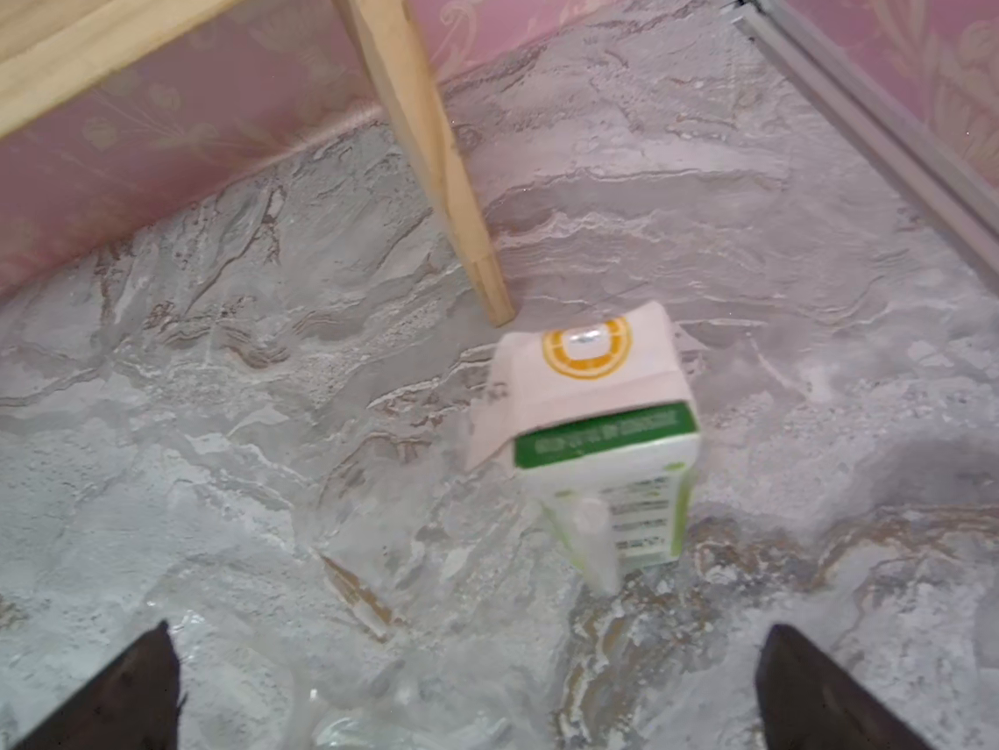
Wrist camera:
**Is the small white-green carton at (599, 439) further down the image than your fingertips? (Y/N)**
N.

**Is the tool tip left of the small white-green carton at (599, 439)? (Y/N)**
Y

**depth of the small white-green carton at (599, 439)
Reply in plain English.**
13.6 cm or so.

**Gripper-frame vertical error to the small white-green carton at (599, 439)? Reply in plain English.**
Shift 0.5 cm up to line up.

